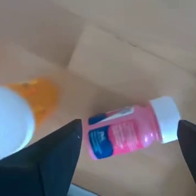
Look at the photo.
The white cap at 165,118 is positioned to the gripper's right.
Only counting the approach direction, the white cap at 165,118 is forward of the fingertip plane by 21 mm.
